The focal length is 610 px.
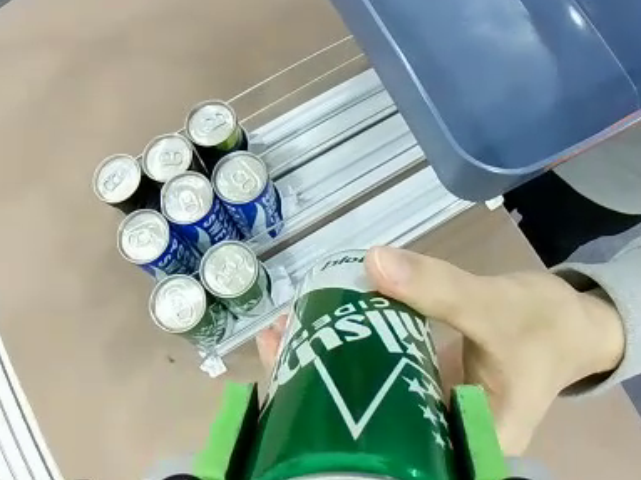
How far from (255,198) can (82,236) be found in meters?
0.277

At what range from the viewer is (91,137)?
731mm

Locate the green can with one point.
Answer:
(352, 420)

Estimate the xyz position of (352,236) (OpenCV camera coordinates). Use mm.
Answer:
(35, -4, 665)

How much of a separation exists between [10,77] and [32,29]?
8.5 centimetres

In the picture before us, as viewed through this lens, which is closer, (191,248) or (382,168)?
(191,248)

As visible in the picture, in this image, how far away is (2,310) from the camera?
67.6 cm

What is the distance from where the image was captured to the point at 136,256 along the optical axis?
1.743 feet

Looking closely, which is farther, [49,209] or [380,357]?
[49,209]

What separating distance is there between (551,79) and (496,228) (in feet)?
0.806

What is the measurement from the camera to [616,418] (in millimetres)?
591

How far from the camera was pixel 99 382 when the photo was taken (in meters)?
0.644

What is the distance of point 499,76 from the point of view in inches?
17.58

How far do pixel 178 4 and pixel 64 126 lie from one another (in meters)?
0.229

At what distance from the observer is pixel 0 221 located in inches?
27.93

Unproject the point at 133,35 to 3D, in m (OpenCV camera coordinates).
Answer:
(-0.258, -0.280, 0.771)

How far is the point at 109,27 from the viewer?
30.66 inches

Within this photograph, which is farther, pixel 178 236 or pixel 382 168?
pixel 382 168
